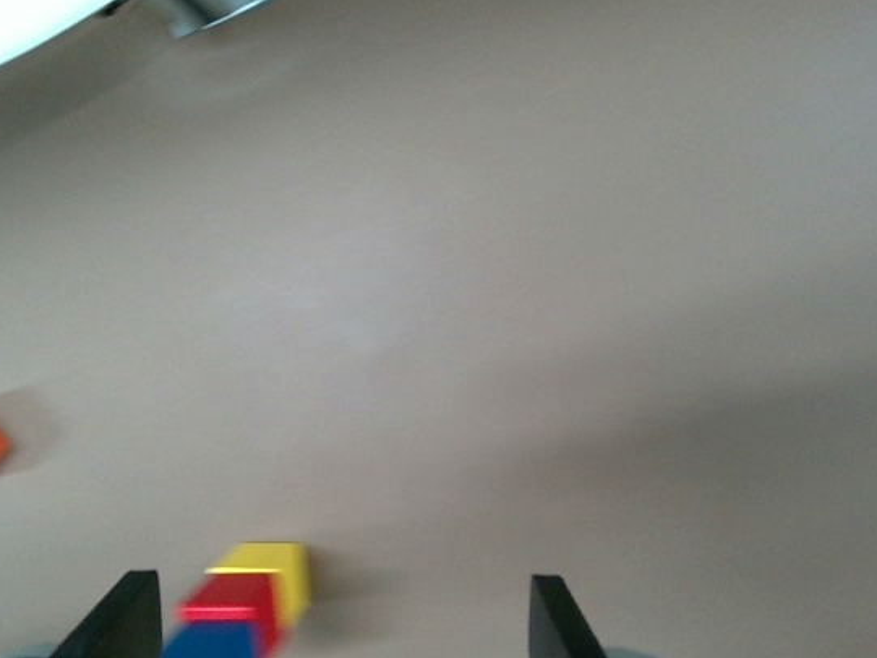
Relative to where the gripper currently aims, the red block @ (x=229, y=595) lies 9 cm left and 12 cm down.
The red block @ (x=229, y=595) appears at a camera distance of 40 cm.
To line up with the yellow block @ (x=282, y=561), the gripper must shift left.
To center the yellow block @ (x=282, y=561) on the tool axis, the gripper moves 7 cm left and 11 cm down.
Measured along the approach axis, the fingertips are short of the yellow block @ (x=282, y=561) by 27 cm.
